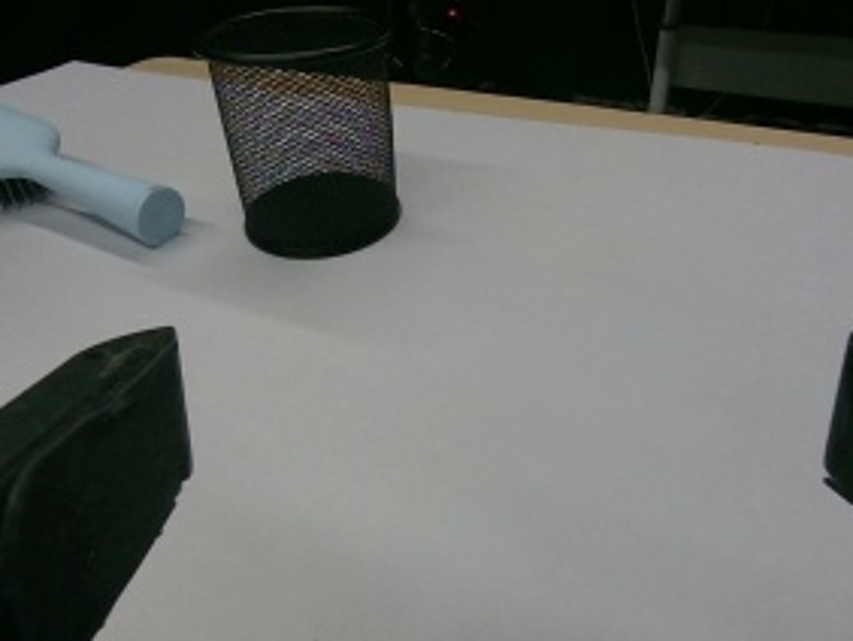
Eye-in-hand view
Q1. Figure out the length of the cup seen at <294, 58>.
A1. 12.5 cm.

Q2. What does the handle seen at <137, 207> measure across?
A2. 2.6 cm.

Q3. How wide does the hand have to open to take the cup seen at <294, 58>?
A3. 7.5 cm.

